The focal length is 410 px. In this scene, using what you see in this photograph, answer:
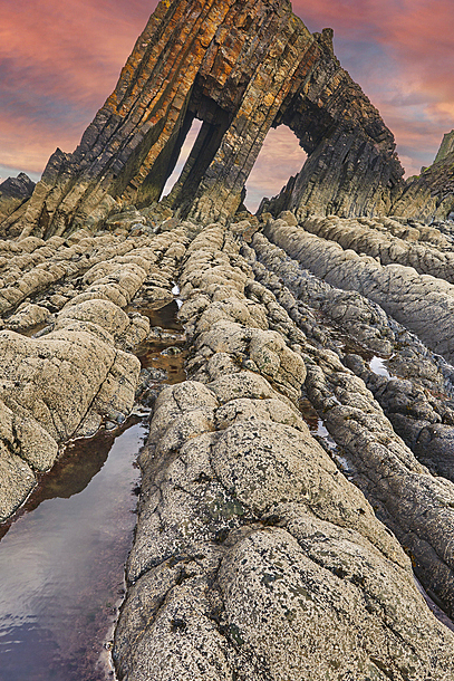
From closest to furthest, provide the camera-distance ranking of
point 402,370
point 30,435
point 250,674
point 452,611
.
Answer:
point 250,674
point 452,611
point 30,435
point 402,370

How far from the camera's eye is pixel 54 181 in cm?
5701

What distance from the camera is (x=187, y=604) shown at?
288 inches

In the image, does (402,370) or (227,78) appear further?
(227,78)

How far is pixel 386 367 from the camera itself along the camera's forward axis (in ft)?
65.8

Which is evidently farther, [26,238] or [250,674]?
[26,238]

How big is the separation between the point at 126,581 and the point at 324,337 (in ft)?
55.3

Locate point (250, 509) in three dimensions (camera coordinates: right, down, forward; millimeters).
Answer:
(467, 3422, 9131)

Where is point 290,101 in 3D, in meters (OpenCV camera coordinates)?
(10.90, -41.80, 66.91)

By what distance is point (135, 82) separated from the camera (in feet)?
188

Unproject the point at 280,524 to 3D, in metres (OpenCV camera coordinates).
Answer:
(1.04, 3.54, 8.74)

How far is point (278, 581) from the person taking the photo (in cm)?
718

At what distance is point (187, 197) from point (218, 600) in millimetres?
70681

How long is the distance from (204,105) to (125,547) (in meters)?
72.6

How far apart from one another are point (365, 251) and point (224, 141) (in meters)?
35.5

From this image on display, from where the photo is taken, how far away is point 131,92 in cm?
5718

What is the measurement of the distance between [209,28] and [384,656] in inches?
2886

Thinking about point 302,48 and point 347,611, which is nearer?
point 347,611

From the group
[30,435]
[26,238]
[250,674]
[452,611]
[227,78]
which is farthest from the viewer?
[227,78]

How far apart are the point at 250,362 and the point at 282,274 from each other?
2318 cm

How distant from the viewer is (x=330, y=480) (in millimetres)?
10045

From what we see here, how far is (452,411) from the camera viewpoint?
51.1 feet

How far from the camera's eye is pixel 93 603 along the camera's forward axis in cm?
858
